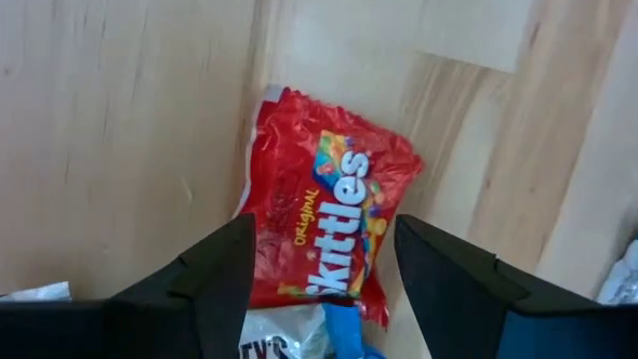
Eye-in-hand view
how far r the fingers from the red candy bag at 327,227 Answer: 0.7cm away.
